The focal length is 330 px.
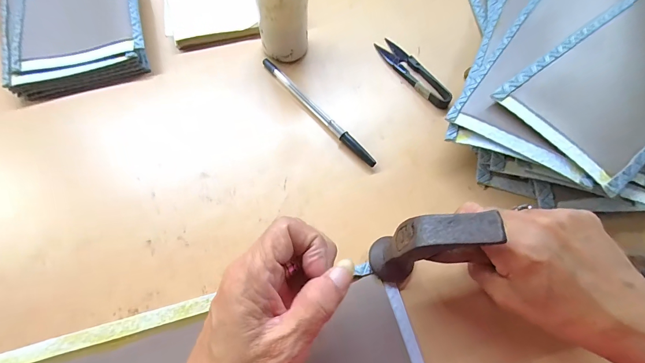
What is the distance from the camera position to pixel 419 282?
0.243 metres

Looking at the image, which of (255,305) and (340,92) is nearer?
(255,305)

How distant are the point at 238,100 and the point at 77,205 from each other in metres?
0.158

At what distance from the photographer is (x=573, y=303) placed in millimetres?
172

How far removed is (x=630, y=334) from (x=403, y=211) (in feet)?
0.473

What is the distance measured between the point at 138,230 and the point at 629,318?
1.023ft

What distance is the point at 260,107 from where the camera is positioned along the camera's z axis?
30.5 cm

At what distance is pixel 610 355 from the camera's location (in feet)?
0.567

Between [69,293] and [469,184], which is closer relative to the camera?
[69,293]

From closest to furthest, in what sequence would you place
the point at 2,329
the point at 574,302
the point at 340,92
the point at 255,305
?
the point at 255,305 → the point at 574,302 → the point at 2,329 → the point at 340,92

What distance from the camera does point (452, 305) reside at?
235mm

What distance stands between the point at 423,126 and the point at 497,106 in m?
0.061

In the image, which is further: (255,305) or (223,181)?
(223,181)

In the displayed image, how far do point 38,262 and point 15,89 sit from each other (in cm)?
15.9

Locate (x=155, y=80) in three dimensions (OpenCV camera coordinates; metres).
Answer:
(-0.159, -0.096, 0.310)

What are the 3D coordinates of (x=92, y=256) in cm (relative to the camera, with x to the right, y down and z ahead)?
(-17.2, 5.6, 24.3)

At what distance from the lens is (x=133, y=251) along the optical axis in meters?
0.244

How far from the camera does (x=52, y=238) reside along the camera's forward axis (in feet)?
0.815

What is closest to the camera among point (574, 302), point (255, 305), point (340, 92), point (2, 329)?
point (255, 305)

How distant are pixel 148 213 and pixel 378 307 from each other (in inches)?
7.47

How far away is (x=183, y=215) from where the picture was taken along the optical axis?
25.7cm

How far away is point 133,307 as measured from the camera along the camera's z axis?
0.755ft

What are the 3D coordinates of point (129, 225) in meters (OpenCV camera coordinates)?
(-0.149, 0.034, 0.252)
